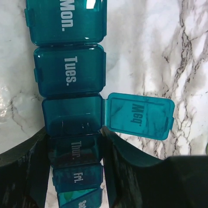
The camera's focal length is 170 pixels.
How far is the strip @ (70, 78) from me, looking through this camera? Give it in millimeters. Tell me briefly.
The strip @ (70, 78) has a depth from the camera of 98 millimeters.
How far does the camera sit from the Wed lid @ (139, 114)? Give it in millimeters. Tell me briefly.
The z-distance from the camera to the Wed lid @ (139, 114) is 102 millimeters.
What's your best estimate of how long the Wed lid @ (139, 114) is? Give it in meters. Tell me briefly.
The real-world length of the Wed lid @ (139, 114) comes to approximately 0.040 meters.
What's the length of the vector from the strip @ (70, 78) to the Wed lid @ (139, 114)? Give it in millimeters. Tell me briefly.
The segment joining the strip @ (70, 78) and the Wed lid @ (139, 114) has a length of 46 millimeters.
